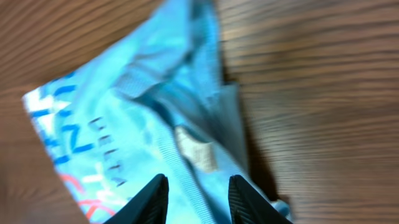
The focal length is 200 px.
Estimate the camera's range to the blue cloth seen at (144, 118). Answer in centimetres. Close to 17.2 cm.
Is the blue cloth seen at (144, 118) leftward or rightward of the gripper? Left!
